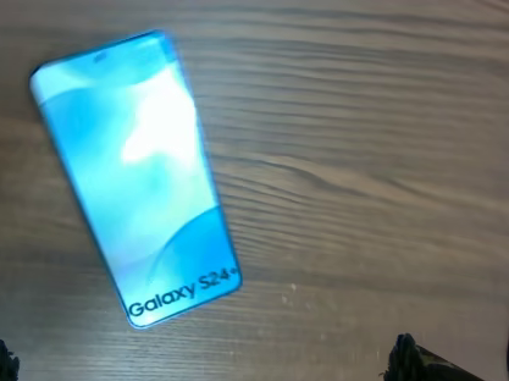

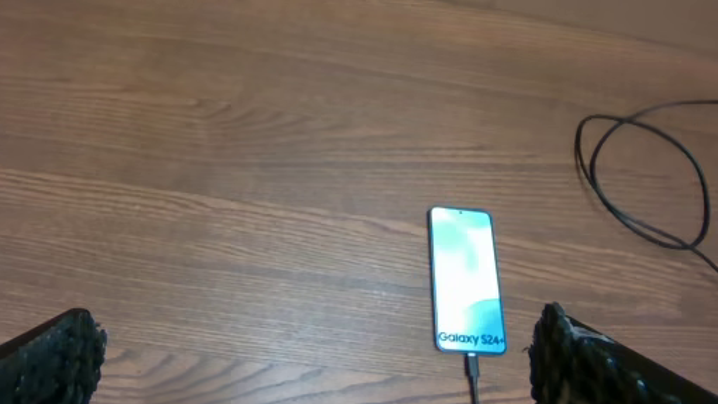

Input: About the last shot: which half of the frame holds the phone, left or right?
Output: right
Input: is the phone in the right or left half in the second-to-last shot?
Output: left
